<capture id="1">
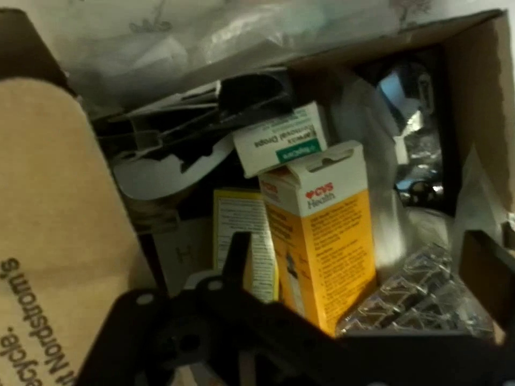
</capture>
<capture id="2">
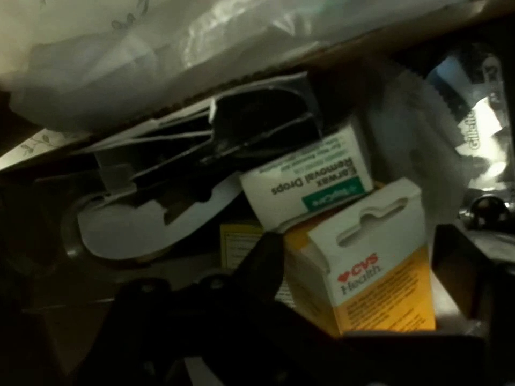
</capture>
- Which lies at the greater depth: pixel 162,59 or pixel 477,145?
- Pixel 477,145.
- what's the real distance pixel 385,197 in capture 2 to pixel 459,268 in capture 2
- Approx. 3.8 centimeters.
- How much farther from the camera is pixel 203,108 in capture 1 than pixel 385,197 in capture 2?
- 5.3 centimeters.
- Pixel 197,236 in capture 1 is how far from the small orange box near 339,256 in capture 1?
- Approx. 11.6 centimeters.
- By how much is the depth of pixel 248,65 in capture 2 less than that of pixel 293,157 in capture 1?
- 6.9 centimeters.
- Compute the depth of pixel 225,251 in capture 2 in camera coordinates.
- Approx. 20.6 centimeters.
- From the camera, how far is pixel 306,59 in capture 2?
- Approx. 12.8 centimeters.
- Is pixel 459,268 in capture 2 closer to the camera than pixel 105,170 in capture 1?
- No.
